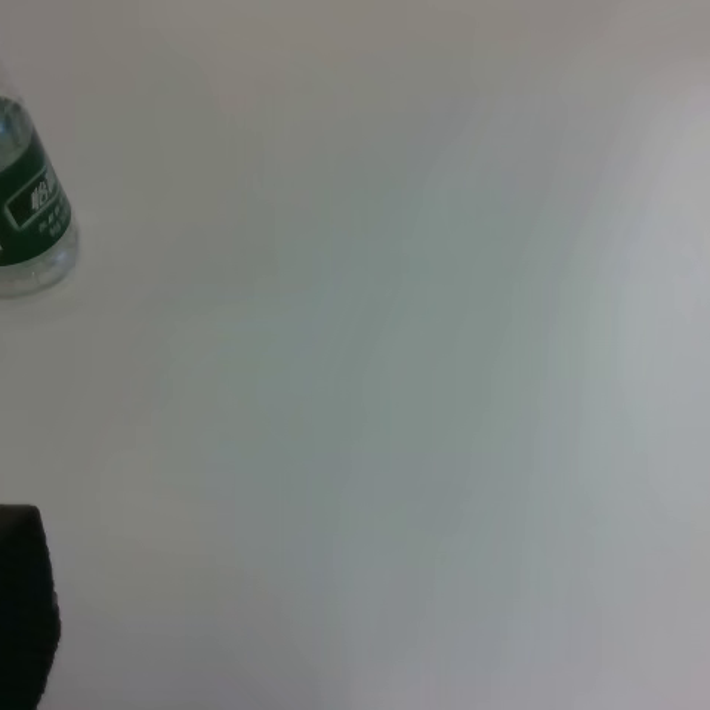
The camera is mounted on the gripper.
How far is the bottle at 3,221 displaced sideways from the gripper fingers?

left: 17.7 centimeters

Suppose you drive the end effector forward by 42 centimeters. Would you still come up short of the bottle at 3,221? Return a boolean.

false

